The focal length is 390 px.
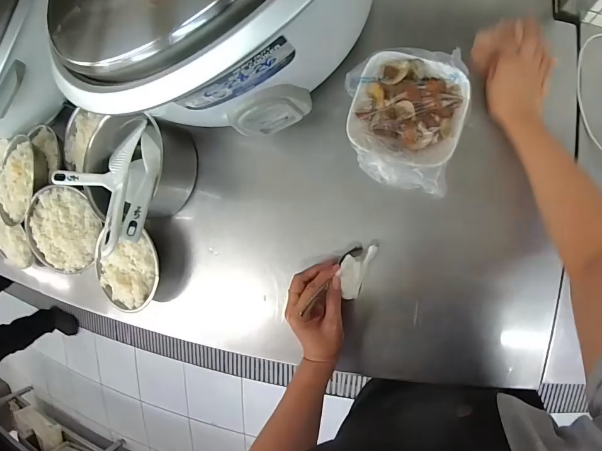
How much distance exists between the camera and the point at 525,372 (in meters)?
0.487

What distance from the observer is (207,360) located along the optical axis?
1.726 metres

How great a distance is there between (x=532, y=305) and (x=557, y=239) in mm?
179

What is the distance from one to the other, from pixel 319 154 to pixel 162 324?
39.8 cm

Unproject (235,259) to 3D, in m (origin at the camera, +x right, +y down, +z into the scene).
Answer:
(-0.106, 0.053, 0.614)

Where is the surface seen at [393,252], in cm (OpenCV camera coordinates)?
(13.2, 3.9, 54.6)

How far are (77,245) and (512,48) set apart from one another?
77.5 centimetres

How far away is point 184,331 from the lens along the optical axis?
2.066 ft

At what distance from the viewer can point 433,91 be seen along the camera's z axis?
48.0 centimetres

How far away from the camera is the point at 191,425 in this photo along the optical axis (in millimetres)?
1737

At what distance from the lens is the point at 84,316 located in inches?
73.20

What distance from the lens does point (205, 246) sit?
2.078ft

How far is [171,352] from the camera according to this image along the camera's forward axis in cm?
174.5

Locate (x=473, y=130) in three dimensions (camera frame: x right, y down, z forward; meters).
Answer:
(0.242, -0.140, 0.505)

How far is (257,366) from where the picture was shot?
1.680m

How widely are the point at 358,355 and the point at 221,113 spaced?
15.17 inches

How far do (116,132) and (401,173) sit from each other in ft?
1.464
